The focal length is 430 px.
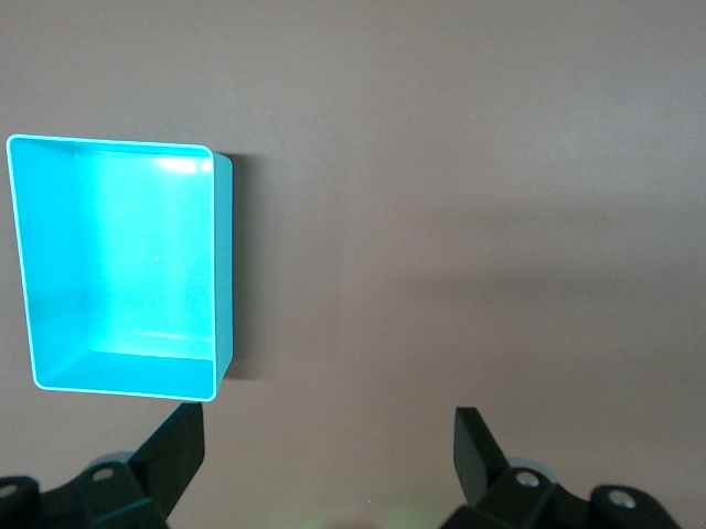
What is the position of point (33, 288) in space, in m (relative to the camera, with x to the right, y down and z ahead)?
(-0.407, 0.024, 0.534)

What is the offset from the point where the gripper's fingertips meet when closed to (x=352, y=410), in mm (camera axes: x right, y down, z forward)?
(4, 157, 497)

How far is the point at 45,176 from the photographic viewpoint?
545 millimetres

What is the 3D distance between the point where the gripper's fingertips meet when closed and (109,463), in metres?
0.077

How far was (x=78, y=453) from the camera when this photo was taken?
2.259ft

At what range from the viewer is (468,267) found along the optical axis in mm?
610

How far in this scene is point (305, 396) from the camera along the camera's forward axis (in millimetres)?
658

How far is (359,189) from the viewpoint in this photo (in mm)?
590

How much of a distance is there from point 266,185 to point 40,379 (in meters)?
0.387

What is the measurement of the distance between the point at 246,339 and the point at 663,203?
2.045 feet

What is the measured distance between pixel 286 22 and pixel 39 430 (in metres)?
0.726

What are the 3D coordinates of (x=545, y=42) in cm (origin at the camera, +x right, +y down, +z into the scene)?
(24.3, -29.2, 54.5)

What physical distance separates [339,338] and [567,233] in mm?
359

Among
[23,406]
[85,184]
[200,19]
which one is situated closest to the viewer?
[200,19]

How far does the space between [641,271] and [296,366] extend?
20.48 inches

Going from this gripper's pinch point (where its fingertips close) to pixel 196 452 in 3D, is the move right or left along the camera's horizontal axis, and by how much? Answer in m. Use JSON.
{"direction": "left", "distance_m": 0.045}

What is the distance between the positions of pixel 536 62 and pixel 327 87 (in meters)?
0.274

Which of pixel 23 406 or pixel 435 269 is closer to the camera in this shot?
pixel 435 269

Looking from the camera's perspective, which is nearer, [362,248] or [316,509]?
[362,248]

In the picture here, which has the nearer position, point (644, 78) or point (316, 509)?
point (644, 78)

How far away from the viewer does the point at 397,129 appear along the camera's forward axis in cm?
57.2

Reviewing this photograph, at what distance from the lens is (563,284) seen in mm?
612

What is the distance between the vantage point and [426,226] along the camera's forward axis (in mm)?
599

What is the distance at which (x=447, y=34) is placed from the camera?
1.790 ft

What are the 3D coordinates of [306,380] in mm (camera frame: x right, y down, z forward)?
(-77, 170, 653)

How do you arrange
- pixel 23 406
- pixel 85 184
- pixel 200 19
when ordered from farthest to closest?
pixel 23 406, pixel 85 184, pixel 200 19

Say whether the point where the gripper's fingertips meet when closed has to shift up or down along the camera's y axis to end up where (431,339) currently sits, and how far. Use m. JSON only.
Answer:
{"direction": "down", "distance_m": 0.043}
